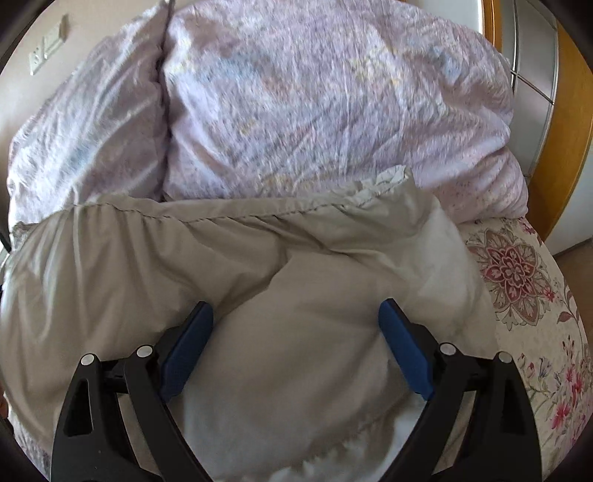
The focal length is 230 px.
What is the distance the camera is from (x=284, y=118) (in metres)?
0.199

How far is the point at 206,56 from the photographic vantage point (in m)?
0.171

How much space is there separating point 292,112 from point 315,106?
0.076 ft

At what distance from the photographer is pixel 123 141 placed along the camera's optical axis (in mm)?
205

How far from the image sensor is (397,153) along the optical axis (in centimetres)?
21.1

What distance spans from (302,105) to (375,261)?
0.514ft

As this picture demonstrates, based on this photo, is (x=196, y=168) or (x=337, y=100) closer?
(x=337, y=100)

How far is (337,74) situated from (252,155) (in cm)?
12.2

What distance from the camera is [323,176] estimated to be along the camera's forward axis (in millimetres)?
234

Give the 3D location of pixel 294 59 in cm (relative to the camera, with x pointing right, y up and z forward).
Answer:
(-0.1, 18.2, 17.5)

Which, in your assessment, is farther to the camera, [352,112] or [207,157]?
[207,157]

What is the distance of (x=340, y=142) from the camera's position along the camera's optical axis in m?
0.209

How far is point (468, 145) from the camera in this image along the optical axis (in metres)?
0.201

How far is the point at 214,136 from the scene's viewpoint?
0.709 feet

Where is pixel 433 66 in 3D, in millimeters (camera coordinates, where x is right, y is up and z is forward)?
(158, 202, 170)

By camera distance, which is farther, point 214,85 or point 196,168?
point 196,168

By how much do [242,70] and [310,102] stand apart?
8.0 centimetres
